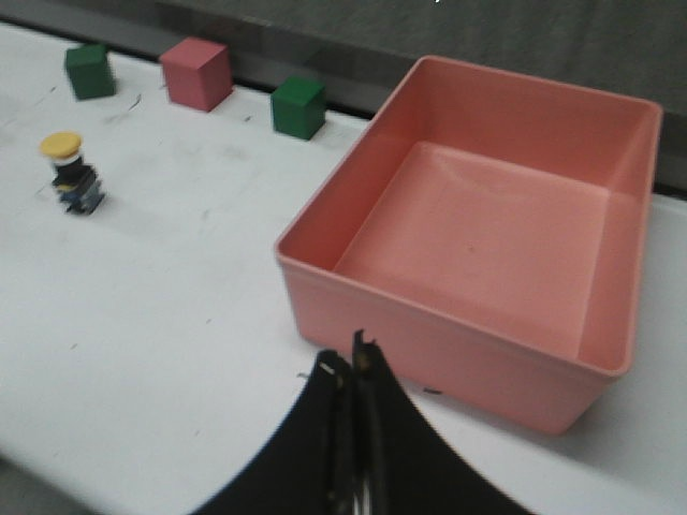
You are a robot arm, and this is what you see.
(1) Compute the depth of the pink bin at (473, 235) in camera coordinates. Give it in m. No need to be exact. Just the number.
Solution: 0.52
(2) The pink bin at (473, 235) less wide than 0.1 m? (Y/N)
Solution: N.
